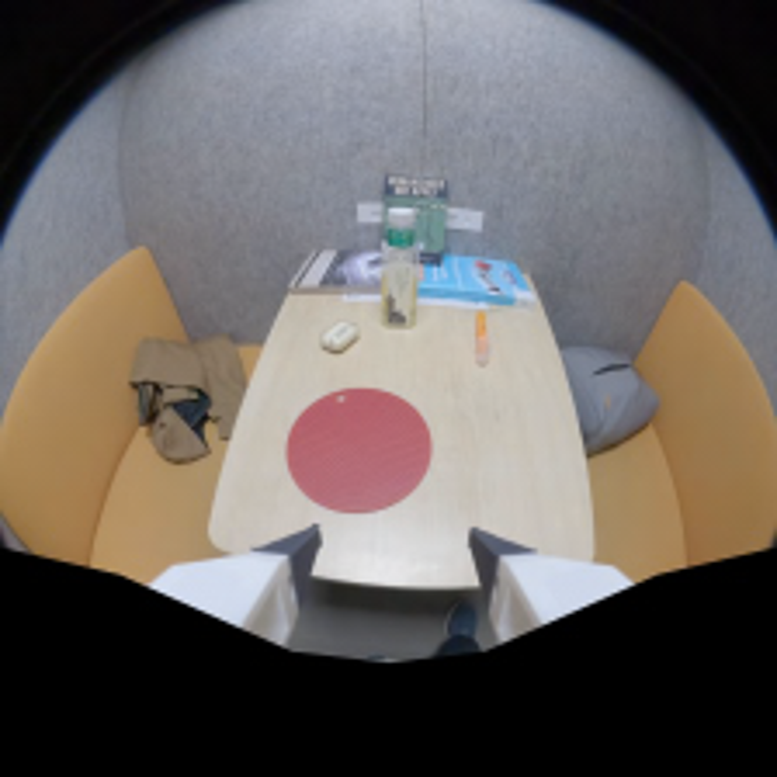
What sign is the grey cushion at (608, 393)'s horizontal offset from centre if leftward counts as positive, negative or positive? Negative.
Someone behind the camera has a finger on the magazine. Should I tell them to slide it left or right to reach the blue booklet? Right.
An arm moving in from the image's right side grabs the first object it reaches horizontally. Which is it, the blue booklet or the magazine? The blue booklet.
